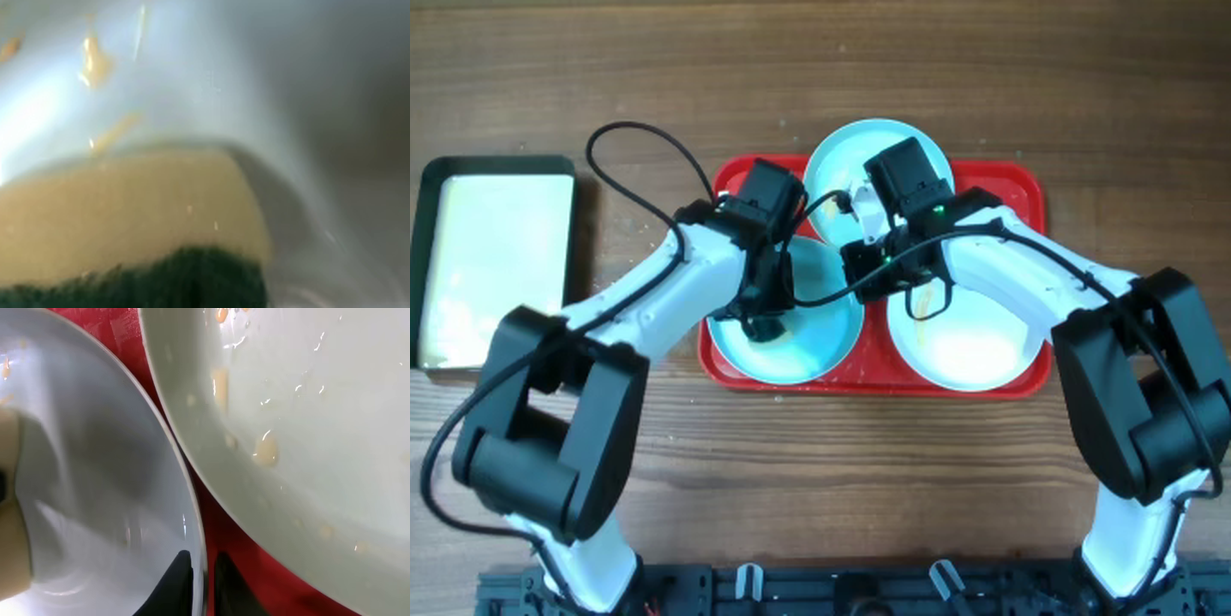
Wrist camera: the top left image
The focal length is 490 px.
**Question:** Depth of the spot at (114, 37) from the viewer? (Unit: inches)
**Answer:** Estimated at 3.3 in.

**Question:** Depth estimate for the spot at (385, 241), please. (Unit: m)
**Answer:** The spot at (385, 241) sits about 0.109 m away.

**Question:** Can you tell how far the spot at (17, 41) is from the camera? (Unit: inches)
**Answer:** Depth: 3.1 in.

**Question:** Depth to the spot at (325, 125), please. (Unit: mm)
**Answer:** I'd say 98 mm.

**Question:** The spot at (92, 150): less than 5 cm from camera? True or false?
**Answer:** False.

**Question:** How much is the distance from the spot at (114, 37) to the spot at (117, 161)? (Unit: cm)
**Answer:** Best guess: 2.3 cm.

